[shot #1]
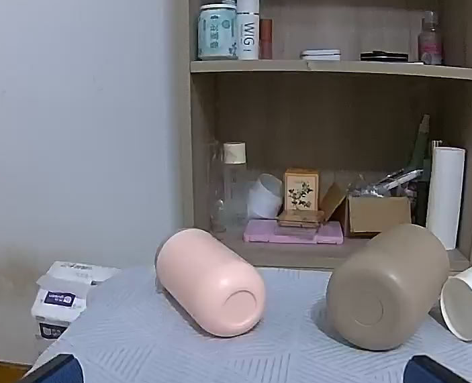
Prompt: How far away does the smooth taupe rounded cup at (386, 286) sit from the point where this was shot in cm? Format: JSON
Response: {"answer_cm": 32.2}

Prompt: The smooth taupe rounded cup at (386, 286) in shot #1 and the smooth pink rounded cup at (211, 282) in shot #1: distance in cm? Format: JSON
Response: {"answer_cm": 12.4}

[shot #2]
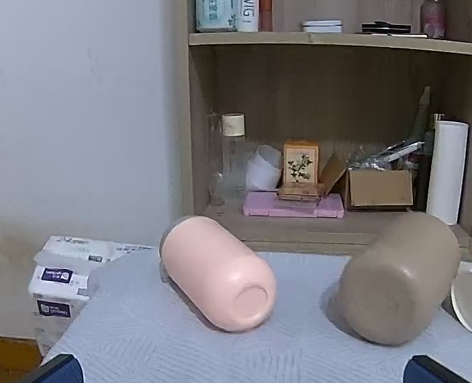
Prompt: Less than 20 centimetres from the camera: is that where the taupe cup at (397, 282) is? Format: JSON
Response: {"answer": false}

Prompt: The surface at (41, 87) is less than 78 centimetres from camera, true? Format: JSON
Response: {"answer": false}

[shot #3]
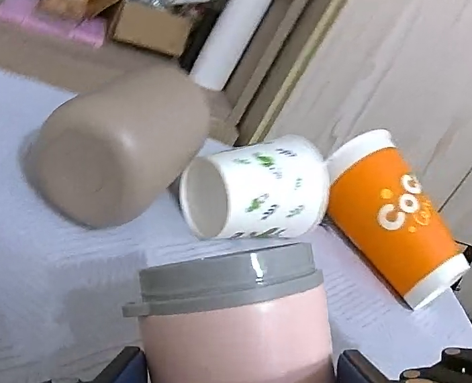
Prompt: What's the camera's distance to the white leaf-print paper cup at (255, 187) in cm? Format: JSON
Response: {"answer_cm": 30.4}

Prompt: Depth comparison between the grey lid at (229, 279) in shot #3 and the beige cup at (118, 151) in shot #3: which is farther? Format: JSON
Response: {"answer": "beige cup"}

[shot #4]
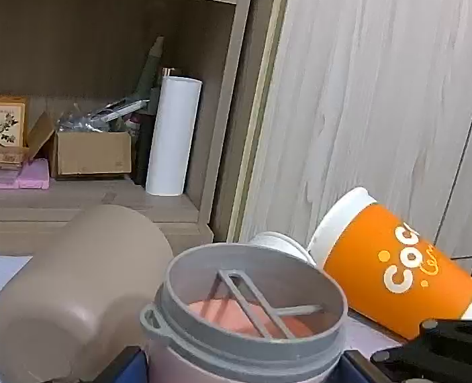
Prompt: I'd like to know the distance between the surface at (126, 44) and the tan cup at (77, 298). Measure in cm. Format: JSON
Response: {"answer_cm": 71.9}

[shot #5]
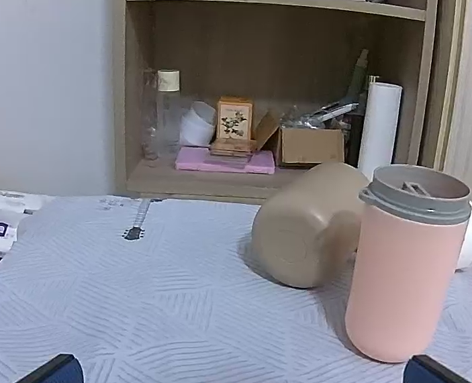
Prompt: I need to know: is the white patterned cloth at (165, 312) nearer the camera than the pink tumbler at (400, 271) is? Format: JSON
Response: {"answer": false}

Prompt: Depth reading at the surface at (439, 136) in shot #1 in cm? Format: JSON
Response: {"answer_cm": 93.3}

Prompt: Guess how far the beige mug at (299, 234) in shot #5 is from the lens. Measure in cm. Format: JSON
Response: {"answer_cm": 34.7}

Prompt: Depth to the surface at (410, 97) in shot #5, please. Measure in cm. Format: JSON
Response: {"answer_cm": 78.2}

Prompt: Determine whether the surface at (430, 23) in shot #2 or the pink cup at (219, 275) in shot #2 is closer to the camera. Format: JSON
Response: {"answer": "pink cup at (219, 275) in shot #2"}

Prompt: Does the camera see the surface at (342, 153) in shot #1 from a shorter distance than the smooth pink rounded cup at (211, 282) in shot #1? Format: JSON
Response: {"answer": false}

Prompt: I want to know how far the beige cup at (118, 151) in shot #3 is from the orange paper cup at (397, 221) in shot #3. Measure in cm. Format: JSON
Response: {"answer_cm": 22.4}

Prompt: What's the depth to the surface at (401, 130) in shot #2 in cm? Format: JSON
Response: {"answer_cm": 98.3}

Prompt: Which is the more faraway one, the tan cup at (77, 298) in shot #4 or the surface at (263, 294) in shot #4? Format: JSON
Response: {"answer": "tan cup at (77, 298) in shot #4"}

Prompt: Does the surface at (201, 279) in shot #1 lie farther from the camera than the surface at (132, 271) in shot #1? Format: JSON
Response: {"answer": false}

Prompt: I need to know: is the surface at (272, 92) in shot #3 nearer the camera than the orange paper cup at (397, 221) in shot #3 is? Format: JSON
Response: {"answer": false}

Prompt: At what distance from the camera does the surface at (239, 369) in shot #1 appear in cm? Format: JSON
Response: {"answer_cm": 32.2}

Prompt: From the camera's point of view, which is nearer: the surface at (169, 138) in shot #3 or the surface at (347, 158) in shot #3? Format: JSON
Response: {"answer": "surface at (169, 138) in shot #3"}

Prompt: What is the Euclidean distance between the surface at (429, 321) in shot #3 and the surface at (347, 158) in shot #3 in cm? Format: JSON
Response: {"answer_cm": 15.0}

